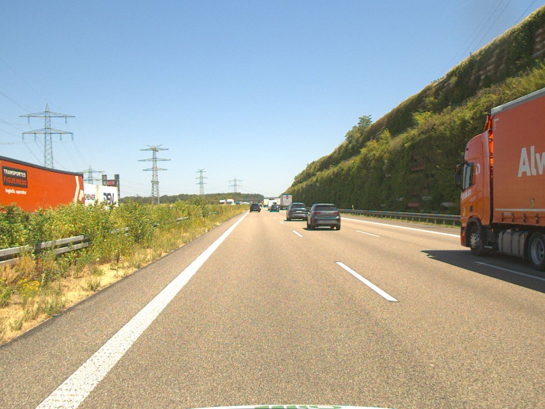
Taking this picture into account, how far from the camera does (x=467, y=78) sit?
61.7m

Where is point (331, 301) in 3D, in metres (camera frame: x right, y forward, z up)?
(0.94, 8.76, -1.47)

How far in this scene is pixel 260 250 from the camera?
18136 mm

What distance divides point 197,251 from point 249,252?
174cm

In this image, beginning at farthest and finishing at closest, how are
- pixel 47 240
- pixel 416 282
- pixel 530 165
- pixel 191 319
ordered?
pixel 530 165 → pixel 47 240 → pixel 416 282 → pixel 191 319

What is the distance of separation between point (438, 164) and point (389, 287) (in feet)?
139

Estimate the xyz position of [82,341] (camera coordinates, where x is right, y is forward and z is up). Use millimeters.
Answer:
(-2121, 6144, -1457)

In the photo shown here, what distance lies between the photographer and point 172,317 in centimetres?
751

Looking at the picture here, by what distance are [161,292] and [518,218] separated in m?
9.33

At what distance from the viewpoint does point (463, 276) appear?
11.7 meters

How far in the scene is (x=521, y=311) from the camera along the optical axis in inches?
311

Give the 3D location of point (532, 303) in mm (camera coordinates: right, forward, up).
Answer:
(4029, 8549, -1464)

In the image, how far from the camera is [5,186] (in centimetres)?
2667

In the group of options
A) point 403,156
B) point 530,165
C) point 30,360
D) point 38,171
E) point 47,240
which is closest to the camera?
point 30,360

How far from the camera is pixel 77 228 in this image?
13.4m

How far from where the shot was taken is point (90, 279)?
10761 mm

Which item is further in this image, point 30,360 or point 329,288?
point 329,288

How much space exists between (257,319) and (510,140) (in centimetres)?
1042

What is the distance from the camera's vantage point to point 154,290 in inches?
382

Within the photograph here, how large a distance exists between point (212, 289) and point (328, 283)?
234cm

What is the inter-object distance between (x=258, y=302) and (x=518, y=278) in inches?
237

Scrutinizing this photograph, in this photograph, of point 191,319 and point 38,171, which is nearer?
point 191,319
